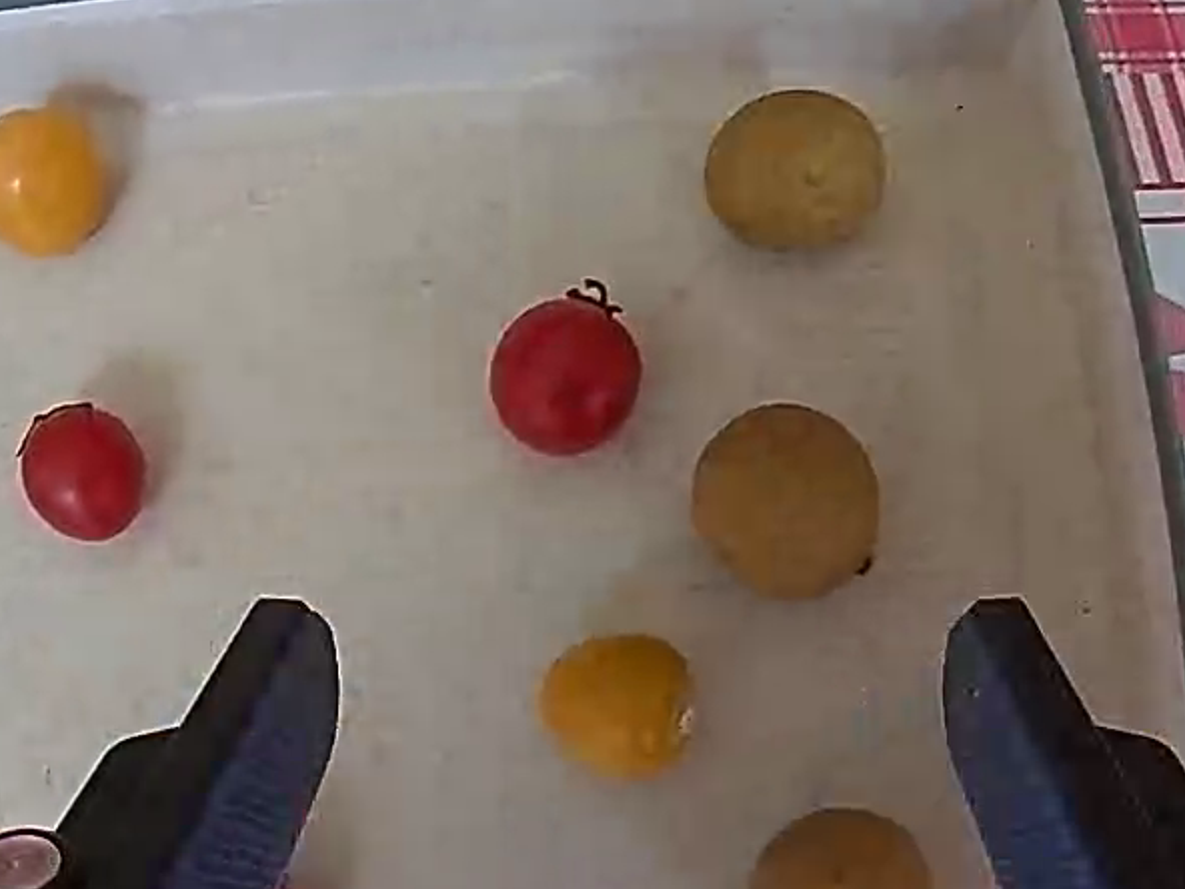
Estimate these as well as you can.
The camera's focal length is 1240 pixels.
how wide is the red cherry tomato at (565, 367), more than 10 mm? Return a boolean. True
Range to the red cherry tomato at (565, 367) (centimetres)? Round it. 17
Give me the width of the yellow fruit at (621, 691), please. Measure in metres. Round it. 0.02
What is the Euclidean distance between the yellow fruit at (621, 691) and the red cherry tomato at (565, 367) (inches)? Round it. 2
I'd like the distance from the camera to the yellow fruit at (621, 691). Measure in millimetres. 155
